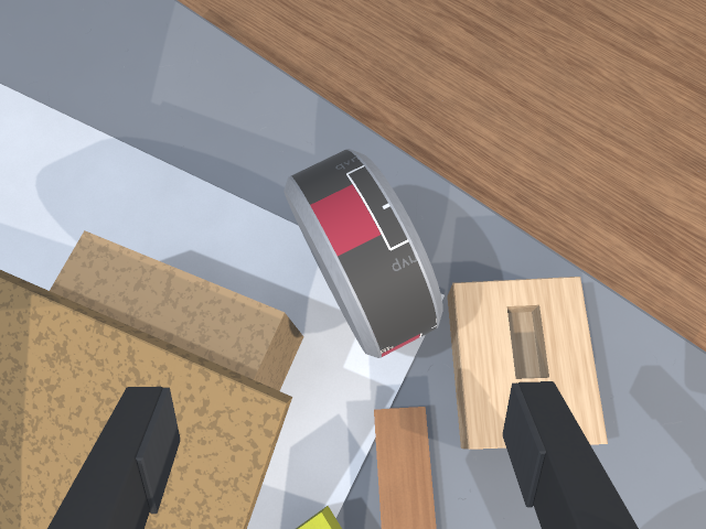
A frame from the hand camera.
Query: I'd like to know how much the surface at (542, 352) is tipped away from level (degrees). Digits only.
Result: 87
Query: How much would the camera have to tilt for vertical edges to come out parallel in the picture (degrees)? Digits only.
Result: 72
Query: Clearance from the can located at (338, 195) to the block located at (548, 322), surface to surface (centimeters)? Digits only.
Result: 1
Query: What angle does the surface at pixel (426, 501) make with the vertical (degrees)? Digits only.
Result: 90
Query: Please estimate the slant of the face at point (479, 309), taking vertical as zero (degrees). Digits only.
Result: 90
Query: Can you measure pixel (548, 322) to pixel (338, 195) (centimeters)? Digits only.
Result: 11
